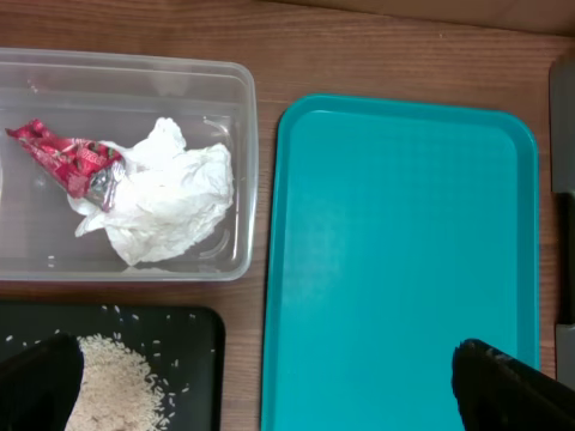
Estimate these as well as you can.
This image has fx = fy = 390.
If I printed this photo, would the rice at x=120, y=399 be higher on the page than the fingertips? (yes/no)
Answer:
no
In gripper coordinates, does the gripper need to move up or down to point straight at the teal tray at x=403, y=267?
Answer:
down
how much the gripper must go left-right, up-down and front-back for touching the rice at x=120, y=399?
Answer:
14.9 cm to the left, 26.2 cm down and 19.6 cm forward
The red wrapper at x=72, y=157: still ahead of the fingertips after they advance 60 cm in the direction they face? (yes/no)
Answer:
no
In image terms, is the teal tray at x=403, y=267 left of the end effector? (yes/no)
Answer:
no
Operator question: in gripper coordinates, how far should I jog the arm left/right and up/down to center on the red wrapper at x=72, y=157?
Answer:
18.5 cm to the left and 3.8 cm down
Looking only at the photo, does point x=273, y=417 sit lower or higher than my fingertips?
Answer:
lower
